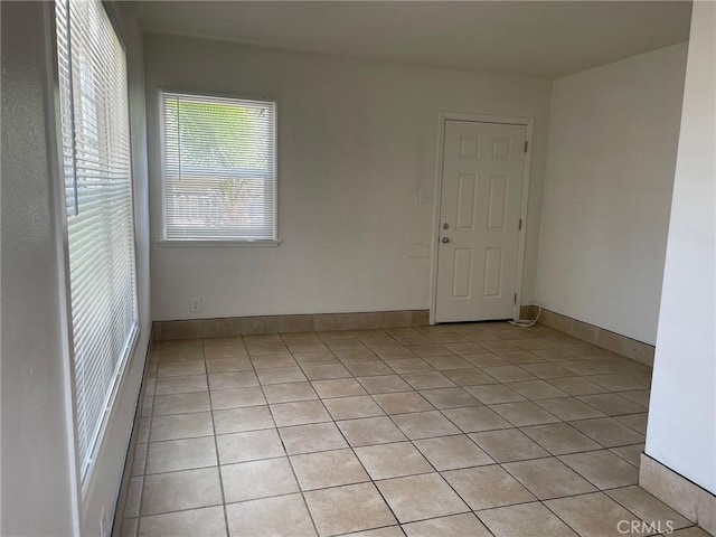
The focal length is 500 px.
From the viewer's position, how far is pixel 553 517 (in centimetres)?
208

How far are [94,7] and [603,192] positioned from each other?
4.12 meters

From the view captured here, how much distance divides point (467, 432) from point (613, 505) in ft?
2.64

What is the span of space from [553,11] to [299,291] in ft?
9.70

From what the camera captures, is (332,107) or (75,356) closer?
(75,356)

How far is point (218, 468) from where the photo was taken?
237 centimetres

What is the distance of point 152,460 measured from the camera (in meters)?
2.42

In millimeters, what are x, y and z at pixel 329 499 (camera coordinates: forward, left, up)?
(2154, 122, -987)

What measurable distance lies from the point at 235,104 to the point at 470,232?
2537mm

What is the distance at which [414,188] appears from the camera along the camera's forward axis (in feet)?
15.9

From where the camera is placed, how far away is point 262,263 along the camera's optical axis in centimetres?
453

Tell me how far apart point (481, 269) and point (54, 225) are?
4566 mm

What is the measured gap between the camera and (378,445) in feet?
8.63

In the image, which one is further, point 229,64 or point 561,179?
point 561,179

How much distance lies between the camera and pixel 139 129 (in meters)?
3.42

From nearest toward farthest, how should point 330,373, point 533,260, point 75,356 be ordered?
point 75,356 → point 330,373 → point 533,260

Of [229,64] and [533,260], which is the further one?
[533,260]

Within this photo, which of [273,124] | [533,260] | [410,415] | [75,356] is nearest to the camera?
[75,356]

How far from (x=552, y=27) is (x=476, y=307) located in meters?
2.71

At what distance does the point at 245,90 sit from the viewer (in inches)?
168

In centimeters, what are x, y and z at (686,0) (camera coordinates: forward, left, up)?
(294, -191, 156)

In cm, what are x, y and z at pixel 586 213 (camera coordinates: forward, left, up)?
(469, -213, 51)

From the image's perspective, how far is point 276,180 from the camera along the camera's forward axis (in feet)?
14.5
